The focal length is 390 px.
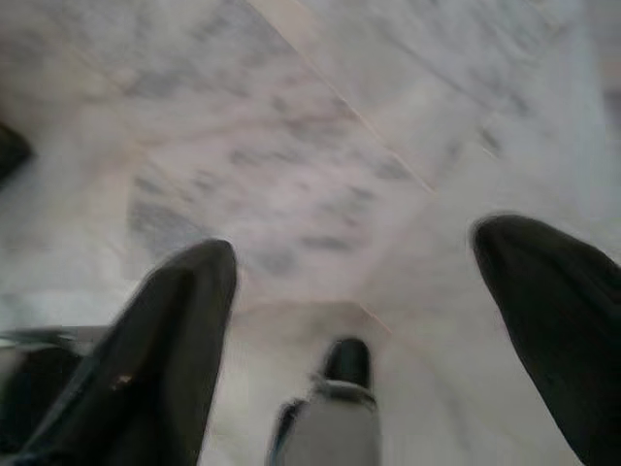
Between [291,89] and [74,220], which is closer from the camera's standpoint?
[291,89]

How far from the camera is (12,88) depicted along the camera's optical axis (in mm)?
857

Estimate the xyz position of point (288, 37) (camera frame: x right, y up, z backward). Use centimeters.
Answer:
(-3.9, 34.3, -66.9)

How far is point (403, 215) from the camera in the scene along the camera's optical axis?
2.078 feet

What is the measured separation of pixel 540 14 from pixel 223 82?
1.783 feet

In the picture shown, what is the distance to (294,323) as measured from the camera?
0.649 m

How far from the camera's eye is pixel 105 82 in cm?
82.1

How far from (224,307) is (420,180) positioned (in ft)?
1.940

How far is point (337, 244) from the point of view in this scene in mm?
645

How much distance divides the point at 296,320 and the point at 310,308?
0.103 ft

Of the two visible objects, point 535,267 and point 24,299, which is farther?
point 24,299

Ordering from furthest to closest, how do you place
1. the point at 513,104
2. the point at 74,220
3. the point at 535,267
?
the point at 74,220
the point at 513,104
the point at 535,267

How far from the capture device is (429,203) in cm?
62.9

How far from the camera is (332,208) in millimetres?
648

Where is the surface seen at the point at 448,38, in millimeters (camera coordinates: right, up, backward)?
(230, 327, -638)

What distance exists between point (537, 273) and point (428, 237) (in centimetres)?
57.0

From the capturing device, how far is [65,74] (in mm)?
841

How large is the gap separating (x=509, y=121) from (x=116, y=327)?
0.689 meters

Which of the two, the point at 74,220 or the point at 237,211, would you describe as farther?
the point at 74,220

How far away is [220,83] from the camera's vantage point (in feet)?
2.280

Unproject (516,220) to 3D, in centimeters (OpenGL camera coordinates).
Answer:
(4.9, 0.3, -9.1)

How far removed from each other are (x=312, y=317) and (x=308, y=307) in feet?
0.063

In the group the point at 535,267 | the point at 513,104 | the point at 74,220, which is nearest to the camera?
the point at 535,267
